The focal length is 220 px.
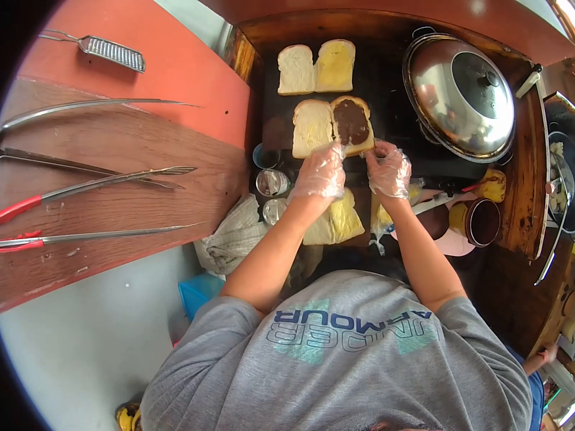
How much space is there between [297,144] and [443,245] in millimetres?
517

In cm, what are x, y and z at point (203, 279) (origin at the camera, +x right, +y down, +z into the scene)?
(-23.5, 17.2, 56.3)

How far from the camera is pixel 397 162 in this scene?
0.381 metres

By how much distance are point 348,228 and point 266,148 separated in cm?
32.1

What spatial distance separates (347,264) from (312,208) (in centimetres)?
28.1

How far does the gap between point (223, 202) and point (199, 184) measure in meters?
0.105

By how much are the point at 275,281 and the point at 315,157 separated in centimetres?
22.6

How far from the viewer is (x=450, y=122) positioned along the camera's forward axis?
1.119 ft

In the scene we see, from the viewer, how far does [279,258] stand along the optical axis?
36.4 centimetres

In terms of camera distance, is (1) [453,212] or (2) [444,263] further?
(1) [453,212]

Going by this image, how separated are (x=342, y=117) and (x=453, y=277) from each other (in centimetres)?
41.2

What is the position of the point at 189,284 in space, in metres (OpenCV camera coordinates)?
(-0.268, 0.179, 0.536)

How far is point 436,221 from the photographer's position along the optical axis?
21.17 inches

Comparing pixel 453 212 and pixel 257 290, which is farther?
pixel 453 212

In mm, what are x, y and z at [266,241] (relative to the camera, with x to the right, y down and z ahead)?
(-35, 43, 370)

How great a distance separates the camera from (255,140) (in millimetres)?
612

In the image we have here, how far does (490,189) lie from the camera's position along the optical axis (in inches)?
18.43

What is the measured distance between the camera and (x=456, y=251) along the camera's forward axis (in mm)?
542

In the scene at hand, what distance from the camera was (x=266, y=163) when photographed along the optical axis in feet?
2.239

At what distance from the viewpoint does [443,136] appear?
1.115 ft
